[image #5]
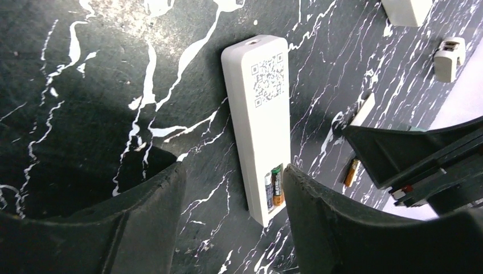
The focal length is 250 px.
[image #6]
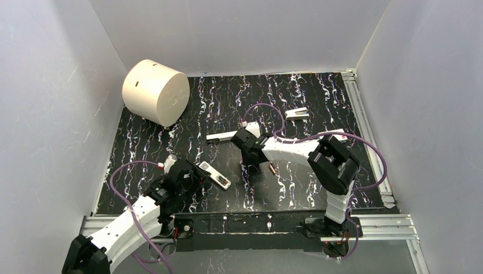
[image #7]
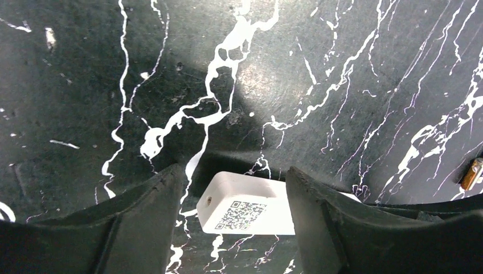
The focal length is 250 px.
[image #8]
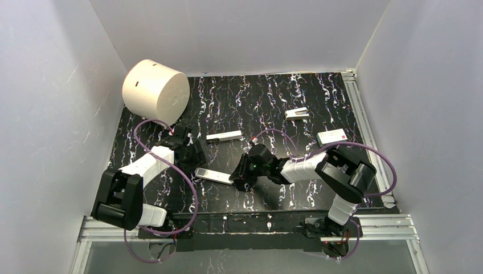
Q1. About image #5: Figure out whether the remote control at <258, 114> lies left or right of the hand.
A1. right

